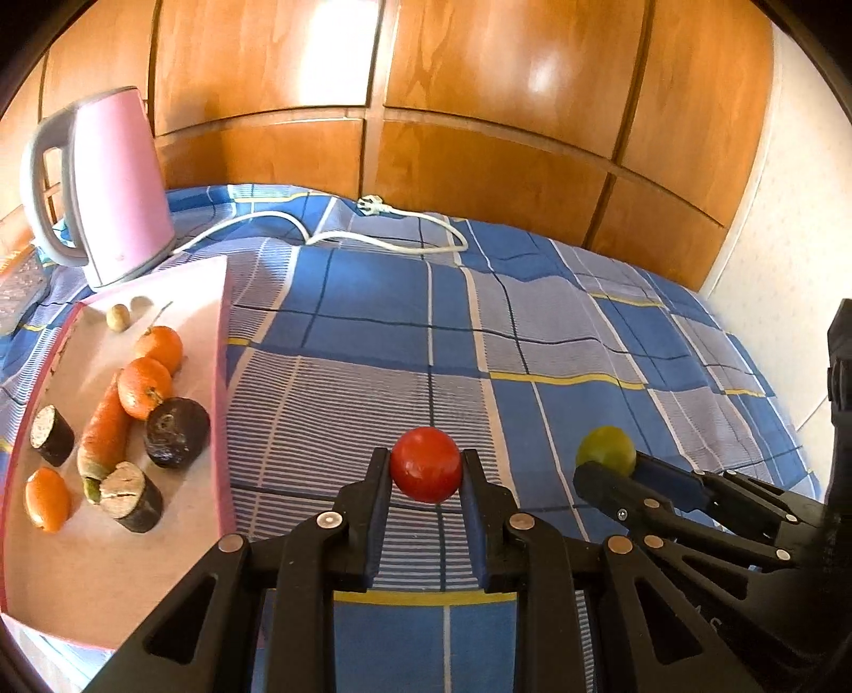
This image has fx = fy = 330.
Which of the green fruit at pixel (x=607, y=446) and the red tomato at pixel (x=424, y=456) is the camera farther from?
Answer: The green fruit
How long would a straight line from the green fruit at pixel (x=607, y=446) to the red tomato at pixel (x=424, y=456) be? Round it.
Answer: Approx. 9 cm
